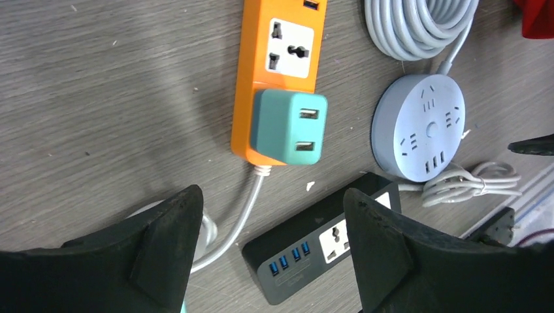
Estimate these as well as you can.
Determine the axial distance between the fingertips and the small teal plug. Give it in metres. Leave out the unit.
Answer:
0.03
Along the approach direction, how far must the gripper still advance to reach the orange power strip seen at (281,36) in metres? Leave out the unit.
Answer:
0.10
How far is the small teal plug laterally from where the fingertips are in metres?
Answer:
right by 0.01
